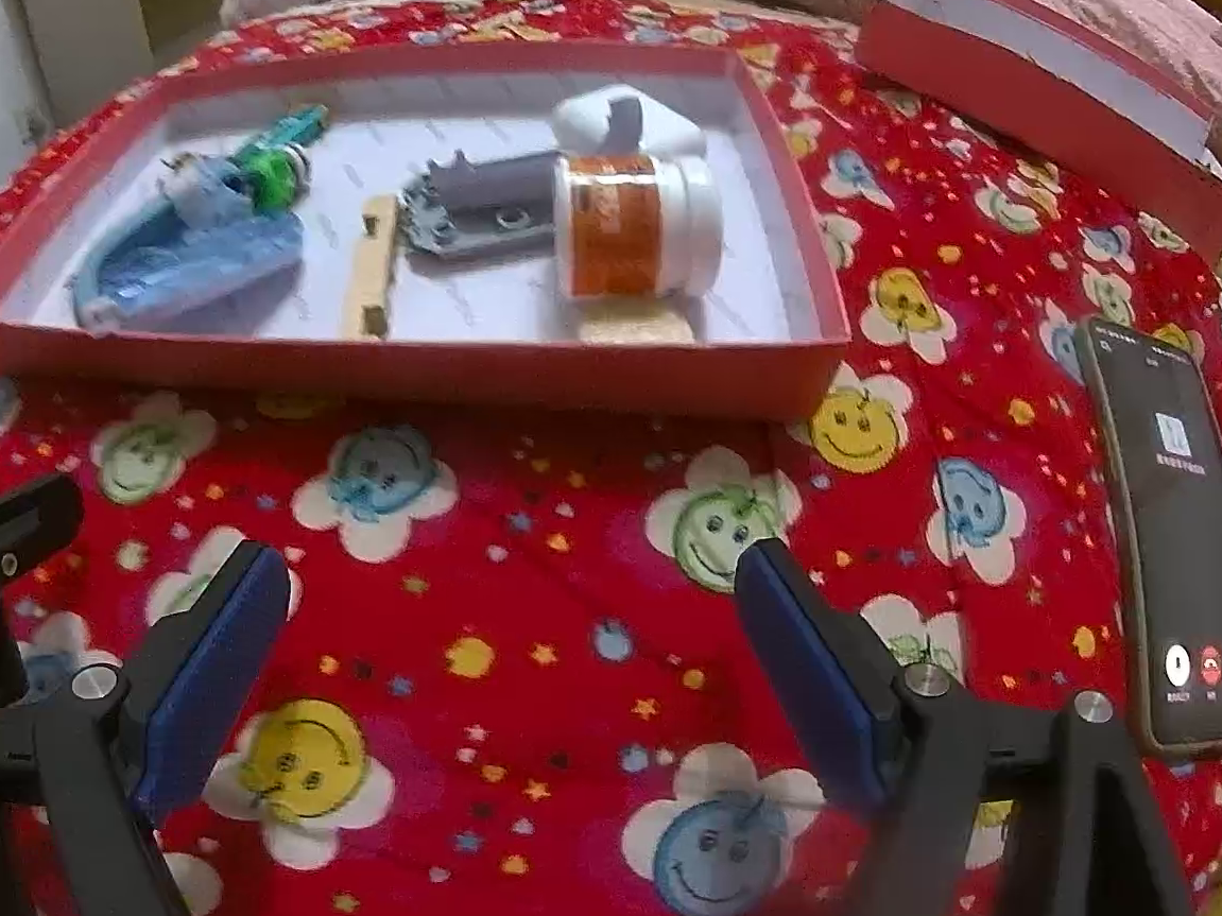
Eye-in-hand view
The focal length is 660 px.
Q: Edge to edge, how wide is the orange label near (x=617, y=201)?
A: About 23 mm
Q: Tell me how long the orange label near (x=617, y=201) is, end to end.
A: About 37 mm
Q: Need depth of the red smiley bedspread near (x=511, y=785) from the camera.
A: About 111 mm
